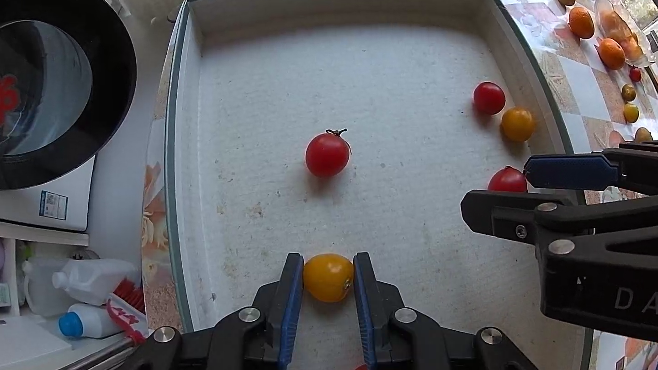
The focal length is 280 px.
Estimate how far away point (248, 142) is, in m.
0.142
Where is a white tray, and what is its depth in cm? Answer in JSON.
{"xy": [380, 56], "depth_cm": 15.6}
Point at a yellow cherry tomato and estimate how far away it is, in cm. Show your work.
Position in the image: (327, 273)
Opposite edges: (328, 253), (328, 302)
Size in pixels = 302 - 253 = 49 px
Actual size ~ 2.1 cm
Distance from the camera = focal length * actual size / size in pixels = 280 * 2.1 / 49 = 12.0 cm
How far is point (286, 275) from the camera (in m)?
0.100
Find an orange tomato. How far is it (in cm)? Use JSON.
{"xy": [517, 123], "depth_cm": 13.7}
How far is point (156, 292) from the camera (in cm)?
12.9
